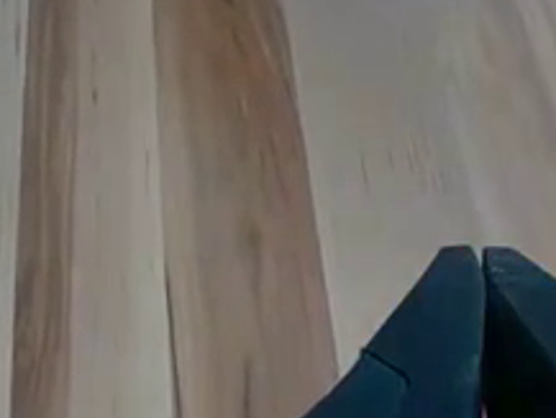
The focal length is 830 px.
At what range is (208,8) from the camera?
0.274m

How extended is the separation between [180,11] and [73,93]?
0.043m

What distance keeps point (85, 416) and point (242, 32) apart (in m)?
0.122

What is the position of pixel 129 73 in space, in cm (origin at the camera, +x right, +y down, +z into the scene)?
(-4.6, -4.4, 27.2)

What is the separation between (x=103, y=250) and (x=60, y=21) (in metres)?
0.088

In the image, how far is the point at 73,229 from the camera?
25.4 cm

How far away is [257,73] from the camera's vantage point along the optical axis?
25.9cm

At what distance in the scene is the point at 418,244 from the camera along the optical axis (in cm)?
22.2

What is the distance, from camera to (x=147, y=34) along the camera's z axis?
0.909 ft

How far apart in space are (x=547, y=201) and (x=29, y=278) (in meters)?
0.146

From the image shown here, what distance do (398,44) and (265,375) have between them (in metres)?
0.104

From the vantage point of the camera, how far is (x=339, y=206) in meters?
0.233

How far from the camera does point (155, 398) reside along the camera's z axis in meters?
0.225

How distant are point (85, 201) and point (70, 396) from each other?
0.056 m

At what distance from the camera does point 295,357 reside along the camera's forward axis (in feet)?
0.719

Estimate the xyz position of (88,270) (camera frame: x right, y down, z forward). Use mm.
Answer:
(-52, 17, 246)

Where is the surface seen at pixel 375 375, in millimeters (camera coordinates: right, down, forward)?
(8, 14, 71)

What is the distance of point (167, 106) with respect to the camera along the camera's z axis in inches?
10.33
